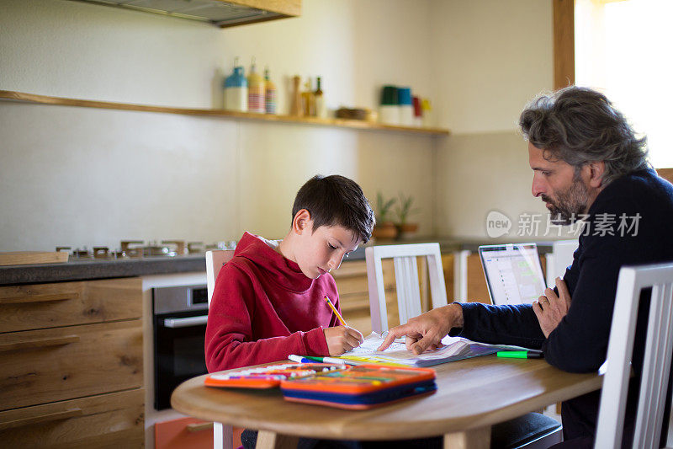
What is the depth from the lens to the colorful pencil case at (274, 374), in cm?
122.5
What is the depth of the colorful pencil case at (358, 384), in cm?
110.1
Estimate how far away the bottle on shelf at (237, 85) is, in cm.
343.2
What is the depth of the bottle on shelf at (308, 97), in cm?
382.0
